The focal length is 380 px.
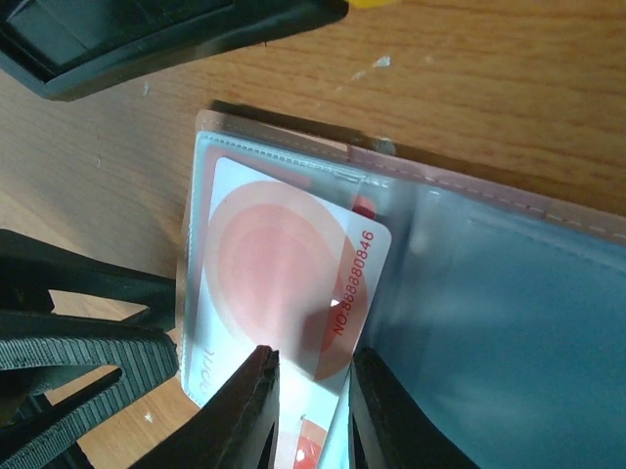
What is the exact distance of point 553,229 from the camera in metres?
0.064

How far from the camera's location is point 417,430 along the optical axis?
0.184ft

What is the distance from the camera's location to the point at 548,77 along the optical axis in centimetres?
6.6

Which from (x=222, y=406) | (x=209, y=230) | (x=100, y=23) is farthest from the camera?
(x=209, y=230)

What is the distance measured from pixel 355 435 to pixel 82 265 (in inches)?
4.35

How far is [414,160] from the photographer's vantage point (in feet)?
0.276

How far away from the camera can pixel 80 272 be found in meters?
0.135

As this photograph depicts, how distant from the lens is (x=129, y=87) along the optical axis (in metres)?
0.152

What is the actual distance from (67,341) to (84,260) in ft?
0.206

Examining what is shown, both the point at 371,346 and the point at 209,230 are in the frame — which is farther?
the point at 209,230

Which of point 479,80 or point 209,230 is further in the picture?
point 209,230

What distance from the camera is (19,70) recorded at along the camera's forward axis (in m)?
0.115

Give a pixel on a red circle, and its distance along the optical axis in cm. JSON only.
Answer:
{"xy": [274, 254], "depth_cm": 9.8}

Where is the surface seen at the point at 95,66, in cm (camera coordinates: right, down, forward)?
(-5.7, -4.3, 9.8)

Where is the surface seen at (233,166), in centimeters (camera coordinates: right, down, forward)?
(-2.1, -1.8, 10.3)

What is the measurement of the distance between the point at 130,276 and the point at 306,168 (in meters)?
0.088

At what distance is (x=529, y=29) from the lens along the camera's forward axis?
0.067 meters

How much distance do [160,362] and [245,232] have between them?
0.040m
